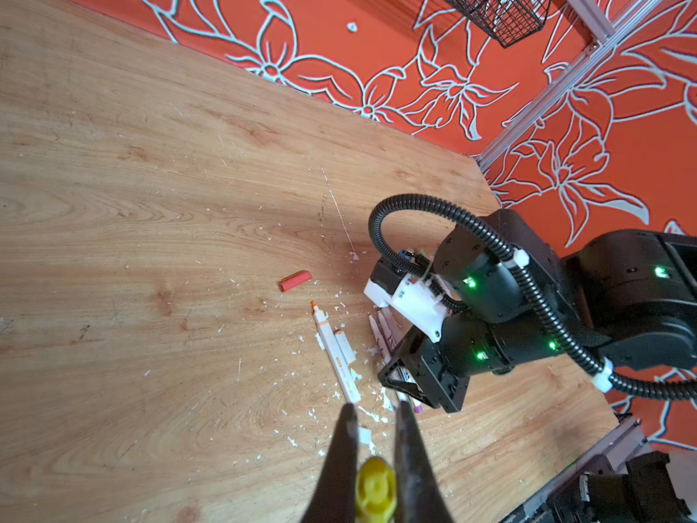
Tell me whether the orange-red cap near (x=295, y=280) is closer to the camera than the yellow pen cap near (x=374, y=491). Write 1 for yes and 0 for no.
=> 0
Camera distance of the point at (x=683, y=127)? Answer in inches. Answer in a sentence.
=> Along the camera's viewing axis, the point at (x=683, y=127) is 21.5 in out.
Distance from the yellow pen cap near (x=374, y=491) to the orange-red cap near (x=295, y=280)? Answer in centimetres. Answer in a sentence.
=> The Euclidean distance from the orange-red cap near (x=295, y=280) to the yellow pen cap near (x=374, y=491) measures 30.7 cm.
